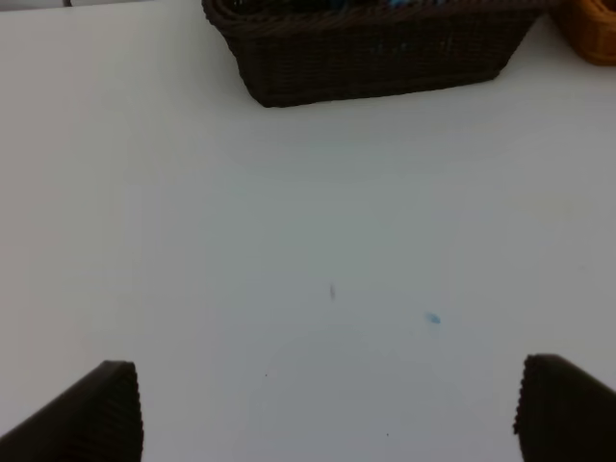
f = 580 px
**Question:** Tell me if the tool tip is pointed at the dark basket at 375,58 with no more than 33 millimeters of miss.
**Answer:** no

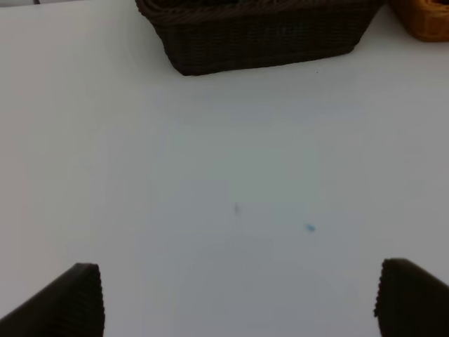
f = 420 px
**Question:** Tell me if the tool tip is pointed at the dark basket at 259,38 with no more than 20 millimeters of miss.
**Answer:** no

